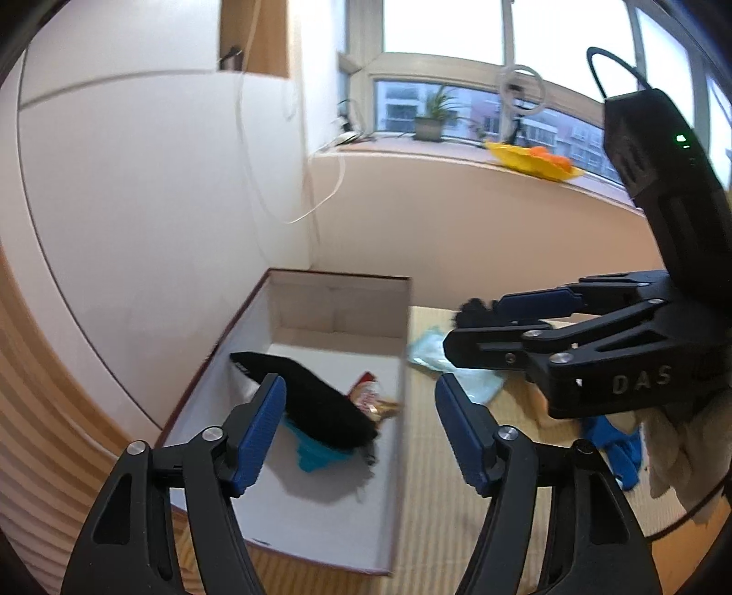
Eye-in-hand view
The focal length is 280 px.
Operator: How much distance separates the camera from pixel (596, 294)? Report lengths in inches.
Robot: about 4.6 inches
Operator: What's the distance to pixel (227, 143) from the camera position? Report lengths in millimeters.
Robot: about 340 millimeters
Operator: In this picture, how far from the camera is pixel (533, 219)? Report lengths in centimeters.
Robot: about 57.9 centimeters
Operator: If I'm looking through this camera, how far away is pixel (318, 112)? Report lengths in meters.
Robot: about 0.616 meters
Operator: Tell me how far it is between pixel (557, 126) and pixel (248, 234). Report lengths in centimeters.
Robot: about 146.4 centimeters
